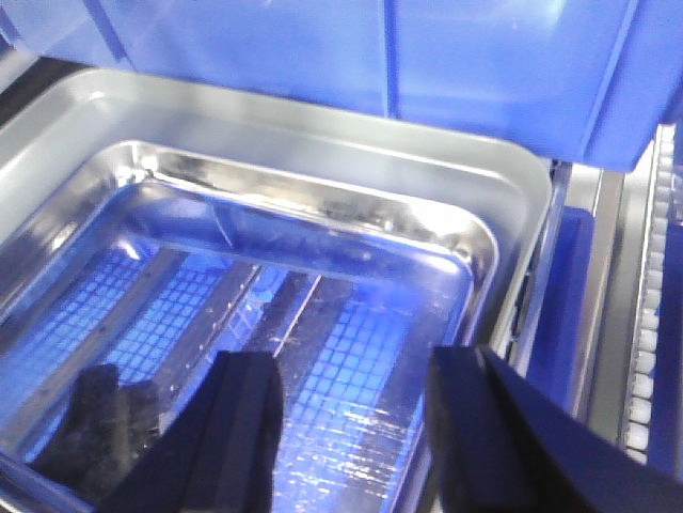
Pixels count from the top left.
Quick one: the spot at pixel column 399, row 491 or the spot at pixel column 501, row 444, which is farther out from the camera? The spot at pixel column 399, row 491.
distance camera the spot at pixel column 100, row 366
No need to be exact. Roughly 26cm.
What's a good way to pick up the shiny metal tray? Keep it level, holding the rim
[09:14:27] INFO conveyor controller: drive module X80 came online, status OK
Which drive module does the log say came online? The log says drive module X80 came online.
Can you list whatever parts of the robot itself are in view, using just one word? Gripper
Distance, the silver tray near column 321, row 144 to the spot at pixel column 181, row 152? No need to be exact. Roughly 8cm.
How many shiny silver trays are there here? Just one
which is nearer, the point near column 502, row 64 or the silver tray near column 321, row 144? The point near column 502, row 64.
